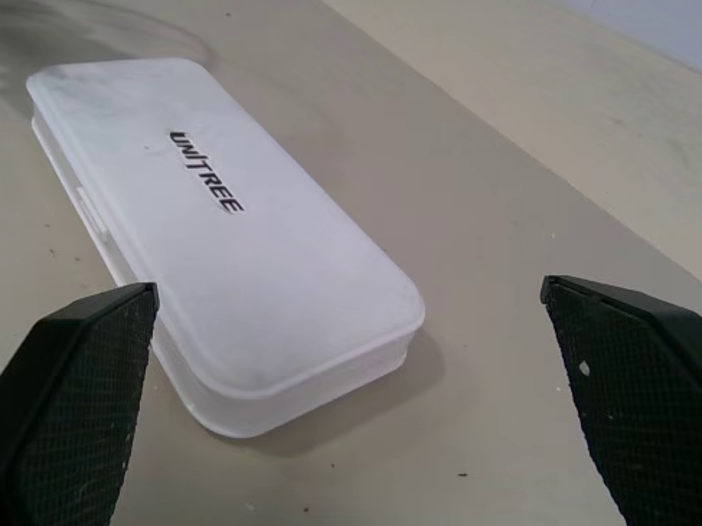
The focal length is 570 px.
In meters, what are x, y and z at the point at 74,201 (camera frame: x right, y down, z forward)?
(-0.115, -0.026, 0.226)

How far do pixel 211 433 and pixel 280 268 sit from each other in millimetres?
56

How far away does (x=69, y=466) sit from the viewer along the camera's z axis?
6.3cm

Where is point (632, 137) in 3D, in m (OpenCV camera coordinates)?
(0.212, -0.095, 0.443)

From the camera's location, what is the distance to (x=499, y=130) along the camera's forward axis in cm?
39.2

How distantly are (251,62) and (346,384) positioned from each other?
261 mm

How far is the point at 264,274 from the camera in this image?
0.185 m

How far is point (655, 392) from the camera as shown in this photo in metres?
0.075

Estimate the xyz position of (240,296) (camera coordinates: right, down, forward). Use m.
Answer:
(-0.034, 0.010, 0.174)

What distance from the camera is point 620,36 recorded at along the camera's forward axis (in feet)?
2.203

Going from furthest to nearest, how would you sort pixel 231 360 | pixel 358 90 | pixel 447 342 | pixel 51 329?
pixel 358 90 → pixel 447 342 → pixel 231 360 → pixel 51 329

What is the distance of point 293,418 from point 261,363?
0.031 m

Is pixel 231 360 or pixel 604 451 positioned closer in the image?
pixel 604 451

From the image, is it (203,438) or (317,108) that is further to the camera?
(317,108)

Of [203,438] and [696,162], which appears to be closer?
[203,438]

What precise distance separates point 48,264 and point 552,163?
0.984 ft

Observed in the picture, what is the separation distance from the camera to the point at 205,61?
0.356m

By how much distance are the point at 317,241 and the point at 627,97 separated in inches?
16.70

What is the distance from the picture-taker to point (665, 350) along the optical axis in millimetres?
73

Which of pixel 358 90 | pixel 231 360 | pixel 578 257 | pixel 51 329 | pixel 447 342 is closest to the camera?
pixel 51 329

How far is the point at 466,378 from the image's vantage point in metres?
0.207

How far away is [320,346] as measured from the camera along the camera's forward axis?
0.168 meters
